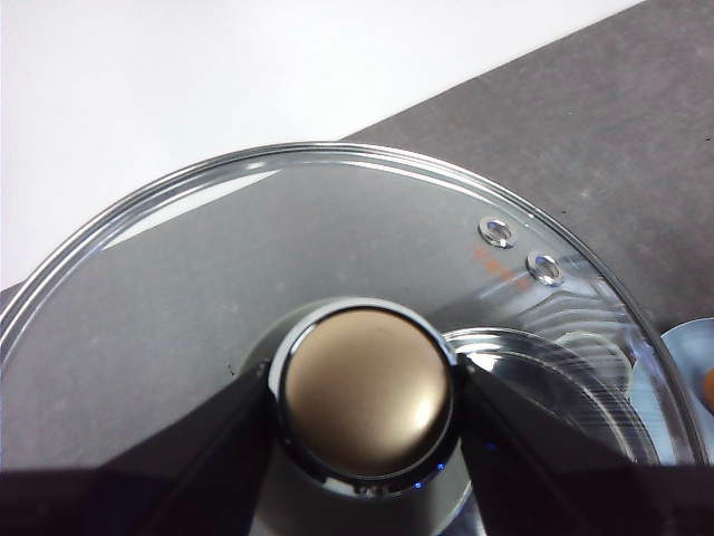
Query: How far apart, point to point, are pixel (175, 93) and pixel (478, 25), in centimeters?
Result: approximately 44.1 cm
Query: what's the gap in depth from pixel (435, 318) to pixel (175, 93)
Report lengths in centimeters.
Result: approximately 42.2 cm
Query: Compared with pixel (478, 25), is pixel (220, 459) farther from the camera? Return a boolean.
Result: false
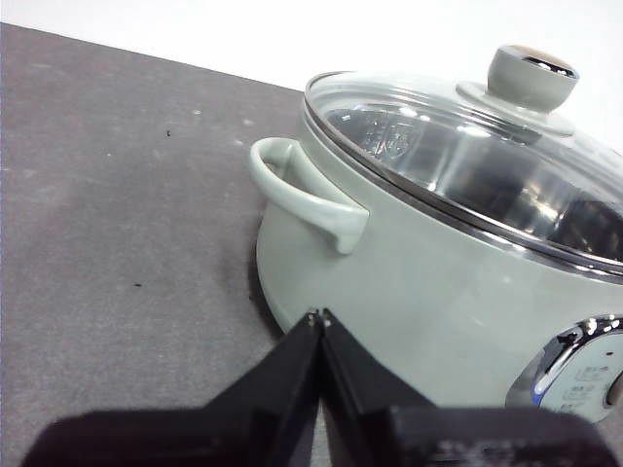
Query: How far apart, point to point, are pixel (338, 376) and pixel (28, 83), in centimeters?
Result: approximately 54.9 cm
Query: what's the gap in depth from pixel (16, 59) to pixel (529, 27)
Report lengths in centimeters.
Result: approximately 25.9 cm
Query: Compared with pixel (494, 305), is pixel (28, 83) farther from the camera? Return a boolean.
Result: true
